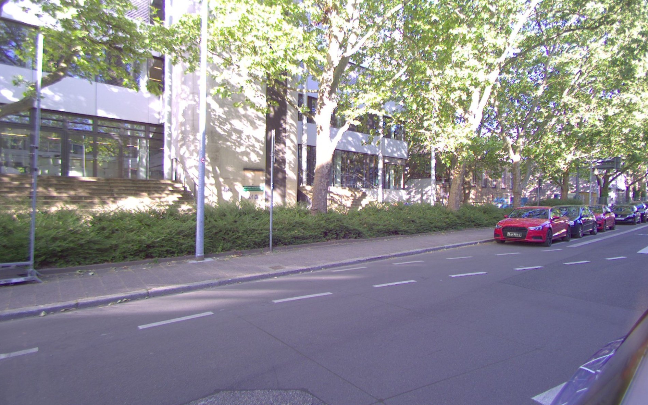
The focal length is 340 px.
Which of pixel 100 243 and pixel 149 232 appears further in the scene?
pixel 149 232

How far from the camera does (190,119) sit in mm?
16382

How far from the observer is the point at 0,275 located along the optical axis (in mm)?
5417

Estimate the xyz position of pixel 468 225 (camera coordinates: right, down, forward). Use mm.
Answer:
(7070, 1109, 16828)

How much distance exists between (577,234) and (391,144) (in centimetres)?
1909

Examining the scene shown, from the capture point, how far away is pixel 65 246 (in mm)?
6427

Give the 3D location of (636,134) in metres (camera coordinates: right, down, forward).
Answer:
(26.39, -5.53, 29.14)

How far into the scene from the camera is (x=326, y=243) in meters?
10.7

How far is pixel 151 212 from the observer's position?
900cm

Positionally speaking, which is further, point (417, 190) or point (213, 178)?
point (417, 190)

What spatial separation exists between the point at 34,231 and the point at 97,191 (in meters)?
8.18

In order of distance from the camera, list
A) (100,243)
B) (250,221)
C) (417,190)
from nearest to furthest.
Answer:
1. (100,243)
2. (250,221)
3. (417,190)

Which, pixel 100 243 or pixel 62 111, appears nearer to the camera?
pixel 100 243

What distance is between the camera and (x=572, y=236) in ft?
49.4

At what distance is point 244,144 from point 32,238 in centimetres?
1188

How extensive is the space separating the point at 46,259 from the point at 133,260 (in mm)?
1476

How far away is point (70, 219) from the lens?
7166 mm

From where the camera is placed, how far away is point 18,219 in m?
6.91

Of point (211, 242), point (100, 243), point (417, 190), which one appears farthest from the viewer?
point (417, 190)

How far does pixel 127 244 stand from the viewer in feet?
23.7

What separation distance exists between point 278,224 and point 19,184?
32.4 ft

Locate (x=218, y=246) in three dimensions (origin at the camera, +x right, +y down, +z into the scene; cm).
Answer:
(-270, 107, 862)

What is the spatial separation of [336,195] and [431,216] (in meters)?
7.18
